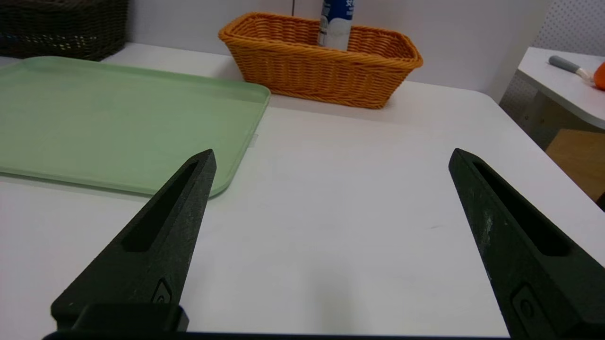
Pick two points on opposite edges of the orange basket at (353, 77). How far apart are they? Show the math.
Real size ≈ 25.6 cm
Edges: (228, 48), (409, 73)
Size in pixels = sqrt((409 - 228)^2 + (73 - 48)^2) = 183 px
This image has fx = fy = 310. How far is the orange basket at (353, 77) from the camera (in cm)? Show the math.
Distance from the camera = focal length * real size / size in pixels = 310 * 25.6 / 183 = 43.4 cm
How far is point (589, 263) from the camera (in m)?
0.069
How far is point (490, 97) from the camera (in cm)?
61.9
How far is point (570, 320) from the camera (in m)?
0.061
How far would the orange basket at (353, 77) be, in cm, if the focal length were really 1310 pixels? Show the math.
Distance from the camera = focal length * real size / size in pixels = 1310 * 25.6 / 183 = 183.3 cm
